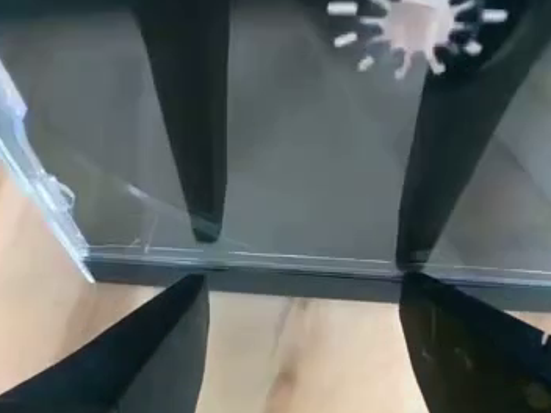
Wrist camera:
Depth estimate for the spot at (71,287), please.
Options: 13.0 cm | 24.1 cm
13.0 cm
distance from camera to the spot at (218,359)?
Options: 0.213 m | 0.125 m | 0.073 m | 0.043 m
0.125 m
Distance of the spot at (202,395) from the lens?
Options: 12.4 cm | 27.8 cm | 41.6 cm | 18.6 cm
12.4 cm
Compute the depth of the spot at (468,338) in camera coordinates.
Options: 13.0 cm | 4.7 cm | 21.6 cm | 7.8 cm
7.8 cm
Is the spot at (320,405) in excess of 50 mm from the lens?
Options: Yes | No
Yes
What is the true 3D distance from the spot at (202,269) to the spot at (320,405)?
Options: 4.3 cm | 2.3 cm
4.3 cm
